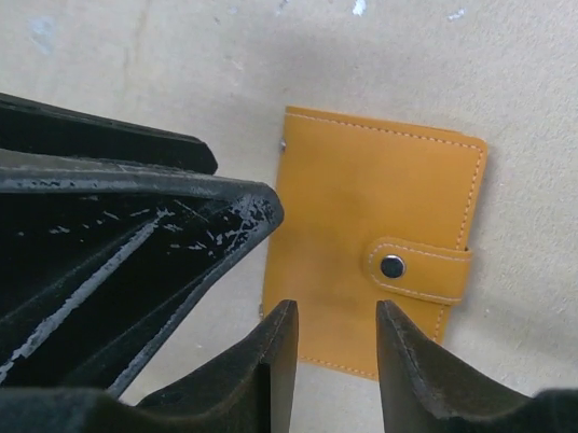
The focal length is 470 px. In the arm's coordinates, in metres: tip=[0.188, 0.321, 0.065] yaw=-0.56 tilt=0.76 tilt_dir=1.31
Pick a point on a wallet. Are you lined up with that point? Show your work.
Wallet: pixel (377, 184)
Where the gripper would land if lowered vertically: (365, 282)
Offset right in the image ≈ 0.005 m
Offset up in the image ≈ 0.040 m
Image right, in the arm's axes = (cos(yaw), sin(yaw)) = (cos(-0.56), sin(-0.56)) = (0.847, -0.531)
Image up, in the arm's axes = (-sin(yaw), cos(yaw)) = (0.531, 0.847)
Move = offset right × image right + offset up × image up = 0.005 × (0.847, -0.531) + 0.040 × (0.531, 0.847) = (0.025, 0.031) m
New position = tip + move = (0.188, 0.321) + (0.025, 0.031) = (0.213, 0.352) m
Length of the move = √(0.025² + 0.031²) = 0.040 m
Lined up (within 0.02 m)? 0.040 ≥ 0.02, so no
